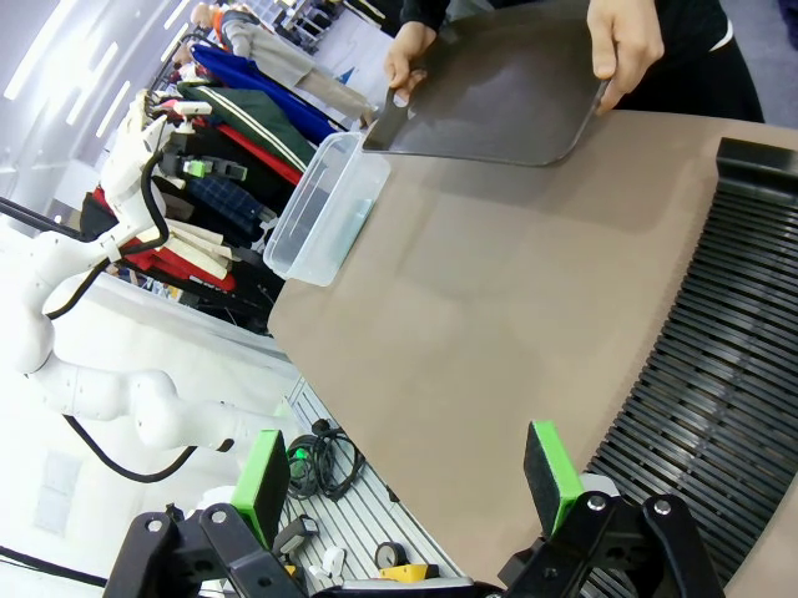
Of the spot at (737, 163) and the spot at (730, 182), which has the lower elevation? the spot at (730, 182)
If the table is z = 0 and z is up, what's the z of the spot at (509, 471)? 0 mm
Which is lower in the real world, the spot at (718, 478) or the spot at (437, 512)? the spot at (437, 512)
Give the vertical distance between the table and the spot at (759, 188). 25 mm
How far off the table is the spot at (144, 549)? 399 mm
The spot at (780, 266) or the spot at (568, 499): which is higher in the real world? the spot at (568, 499)
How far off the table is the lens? 424 mm
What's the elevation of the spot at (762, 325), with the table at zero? 22 mm
